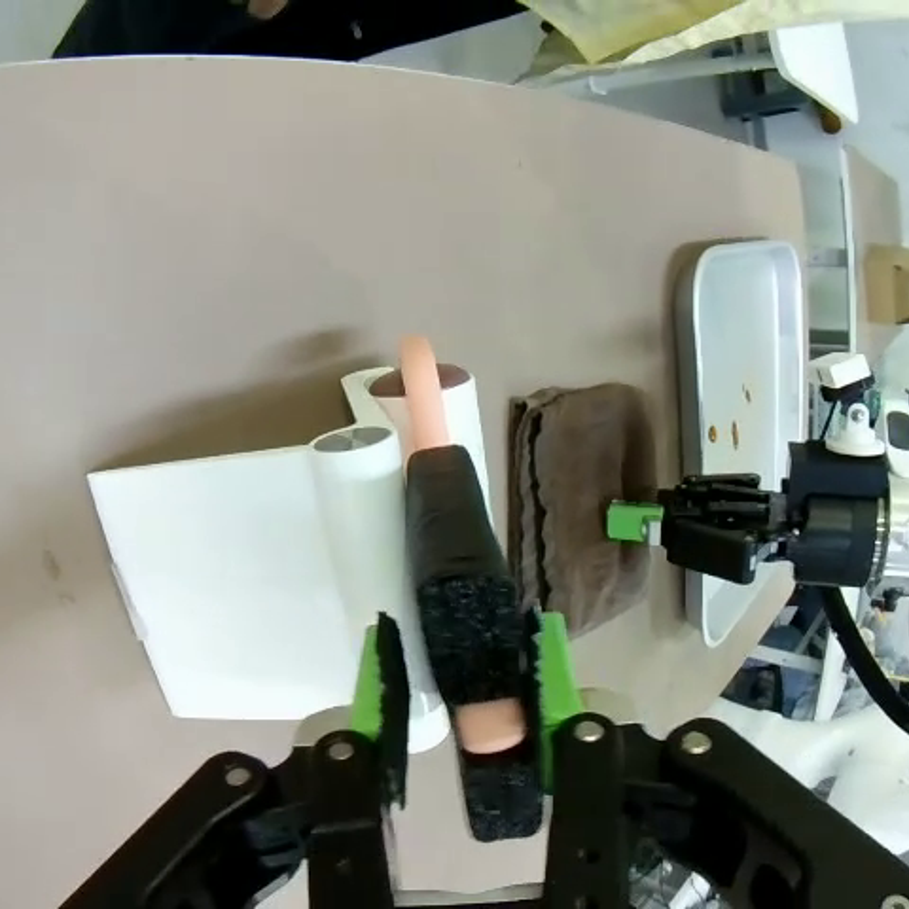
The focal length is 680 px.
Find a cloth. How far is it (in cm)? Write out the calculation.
Position in the image: (580, 440)
Edge pixels: (577, 633), (585, 389)
Size in the image = sqrt((585 - 577)**2 + (633 - 389)**2) = 244 px
Actual size ~ 15.8 cm
Depth = focal length * actual size / size in the image = 680 * 15.8 / 244 = 44.0 cm
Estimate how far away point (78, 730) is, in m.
0.22
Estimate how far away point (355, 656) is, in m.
0.21
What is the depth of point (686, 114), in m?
2.38
